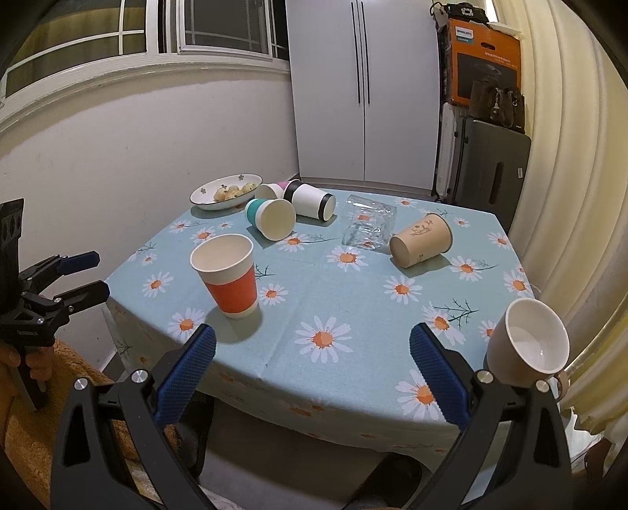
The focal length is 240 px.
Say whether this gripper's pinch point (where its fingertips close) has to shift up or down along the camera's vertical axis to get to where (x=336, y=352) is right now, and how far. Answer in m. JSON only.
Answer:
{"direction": "down", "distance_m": 0.064}

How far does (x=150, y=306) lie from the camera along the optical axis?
0.319m

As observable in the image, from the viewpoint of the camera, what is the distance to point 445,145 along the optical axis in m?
1.195

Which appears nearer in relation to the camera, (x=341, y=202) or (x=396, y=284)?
(x=396, y=284)

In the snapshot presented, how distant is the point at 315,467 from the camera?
424mm

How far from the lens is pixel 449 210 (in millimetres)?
496

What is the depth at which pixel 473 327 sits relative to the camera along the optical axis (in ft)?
0.818

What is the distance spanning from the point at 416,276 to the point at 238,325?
0.260 meters

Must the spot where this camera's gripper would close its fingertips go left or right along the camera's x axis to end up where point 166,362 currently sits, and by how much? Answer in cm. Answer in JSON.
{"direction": "left", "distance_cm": 5.7}

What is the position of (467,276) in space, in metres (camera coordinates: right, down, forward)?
(0.246, 0.025, 0.322)

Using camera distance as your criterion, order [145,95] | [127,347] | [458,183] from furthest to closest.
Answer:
[458,183] > [145,95] > [127,347]

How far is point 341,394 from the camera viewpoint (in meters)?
0.211

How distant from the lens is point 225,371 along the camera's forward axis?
0.254 metres

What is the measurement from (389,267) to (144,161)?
32.44 inches

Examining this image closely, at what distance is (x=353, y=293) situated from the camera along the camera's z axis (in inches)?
12.62

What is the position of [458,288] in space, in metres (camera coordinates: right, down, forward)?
(0.216, 0.041, 0.305)

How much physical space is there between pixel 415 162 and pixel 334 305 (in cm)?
149.3

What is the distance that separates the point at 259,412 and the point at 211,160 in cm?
99.7

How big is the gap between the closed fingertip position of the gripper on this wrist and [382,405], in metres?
0.141

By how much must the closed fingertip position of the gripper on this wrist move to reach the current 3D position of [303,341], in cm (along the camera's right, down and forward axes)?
(-1.0, 5.6, 13.7)

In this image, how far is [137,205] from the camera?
0.653m

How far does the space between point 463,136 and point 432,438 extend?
1253 mm

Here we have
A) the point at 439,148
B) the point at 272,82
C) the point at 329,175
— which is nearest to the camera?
the point at 272,82

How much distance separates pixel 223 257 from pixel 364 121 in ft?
4.904

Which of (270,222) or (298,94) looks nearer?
(270,222)

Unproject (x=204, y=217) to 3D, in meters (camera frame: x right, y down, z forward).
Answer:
(-0.262, -0.108, 0.549)

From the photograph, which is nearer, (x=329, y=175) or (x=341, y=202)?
(x=341, y=202)
